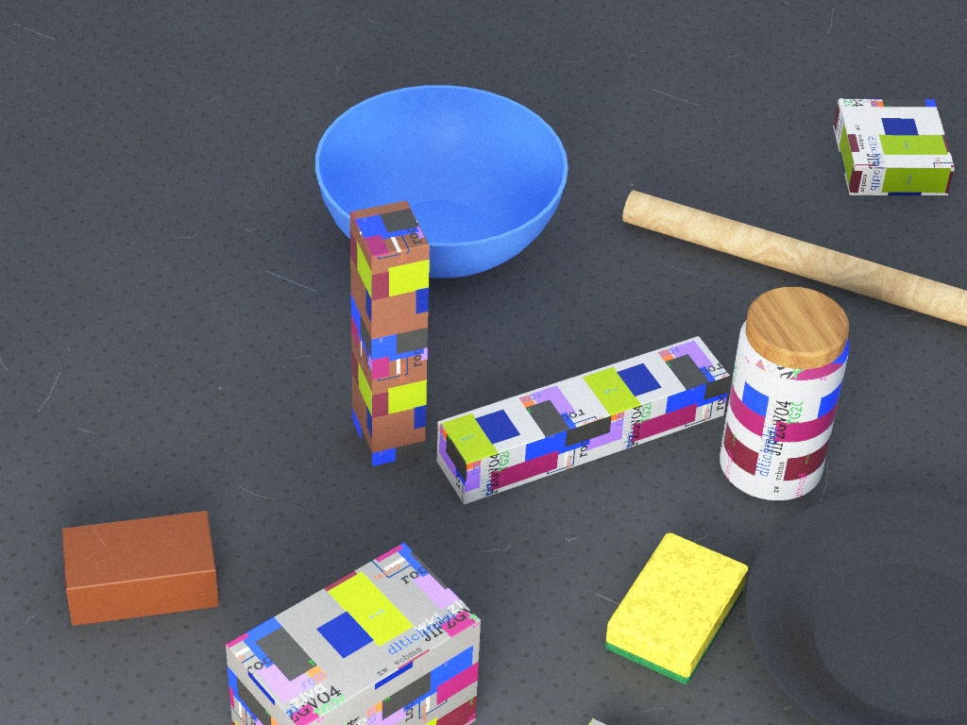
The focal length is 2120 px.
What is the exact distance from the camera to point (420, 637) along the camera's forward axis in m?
1.199

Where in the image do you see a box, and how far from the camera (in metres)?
(389, 330), 1.341 metres

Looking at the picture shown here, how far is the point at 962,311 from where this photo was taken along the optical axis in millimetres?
1527

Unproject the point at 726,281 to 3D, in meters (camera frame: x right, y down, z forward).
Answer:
(0.180, -0.060, 1.569)

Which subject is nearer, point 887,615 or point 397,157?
point 887,615

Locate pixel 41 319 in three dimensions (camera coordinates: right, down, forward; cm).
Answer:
(-31.7, -3.1, 151.6)

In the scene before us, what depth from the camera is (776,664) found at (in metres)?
1.292

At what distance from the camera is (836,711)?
1.275m

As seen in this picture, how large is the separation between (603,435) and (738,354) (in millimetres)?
119

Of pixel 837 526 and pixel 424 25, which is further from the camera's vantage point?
pixel 424 25

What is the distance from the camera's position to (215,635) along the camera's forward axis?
4.329 feet

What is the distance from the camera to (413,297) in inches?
52.30

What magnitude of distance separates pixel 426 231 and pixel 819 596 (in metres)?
0.430

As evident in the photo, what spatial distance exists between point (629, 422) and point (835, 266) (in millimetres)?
231

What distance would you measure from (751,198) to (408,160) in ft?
0.874

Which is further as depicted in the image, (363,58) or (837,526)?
(363,58)

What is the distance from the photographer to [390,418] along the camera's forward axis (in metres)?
1.398

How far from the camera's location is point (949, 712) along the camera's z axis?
129.2cm
